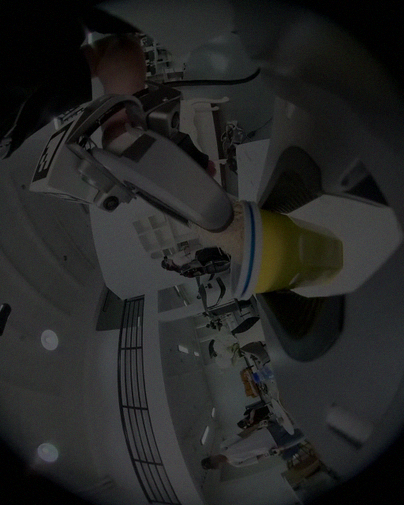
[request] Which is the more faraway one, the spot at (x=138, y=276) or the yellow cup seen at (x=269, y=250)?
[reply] The spot at (x=138, y=276).
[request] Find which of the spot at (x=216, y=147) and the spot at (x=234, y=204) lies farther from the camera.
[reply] The spot at (x=216, y=147).
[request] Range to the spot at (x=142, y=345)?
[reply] 2.26 m.
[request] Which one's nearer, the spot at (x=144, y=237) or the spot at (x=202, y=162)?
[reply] The spot at (x=202, y=162).
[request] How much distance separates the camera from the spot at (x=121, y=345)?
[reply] 2.35 m.
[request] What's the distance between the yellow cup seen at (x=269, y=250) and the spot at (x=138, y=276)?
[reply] 3.28 m.
